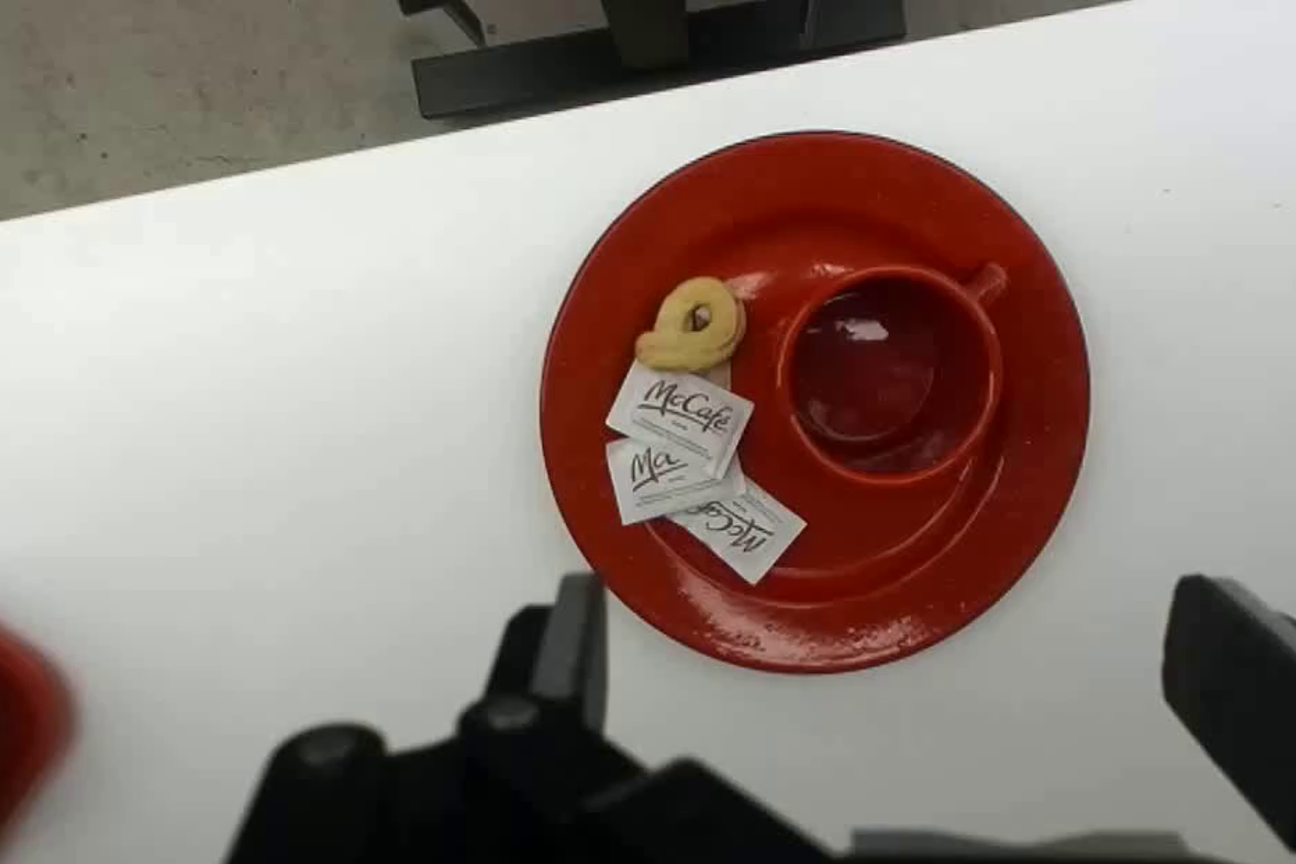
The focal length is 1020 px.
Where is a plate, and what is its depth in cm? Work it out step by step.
Pixel: (1022, 528)
Endpoints: (540, 402), (1089, 402)
Size in the image = 1089 − 540 = 549 px
Physical size ≈ 26.5 cm
Depth = focal length × physical size ÷ size in the image = 1020 × 26.5 ÷ 549 = 49.2 cm
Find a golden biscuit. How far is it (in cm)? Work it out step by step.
Pixel: (669, 348)
Endpoints: (668, 371), (728, 283)
Size in the image = √((728 − 668)² + (371 − 283)²) = 107 px
Physical size ≈ 5.0 cm
Depth = focal length × physical size ÷ size in the image = 1020 × 5.0 ÷ 107 = 47.7 cm
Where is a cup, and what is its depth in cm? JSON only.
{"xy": [890, 365], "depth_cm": 49.6}
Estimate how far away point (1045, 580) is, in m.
0.53
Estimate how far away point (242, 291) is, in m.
0.51
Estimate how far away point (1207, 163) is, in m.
0.49
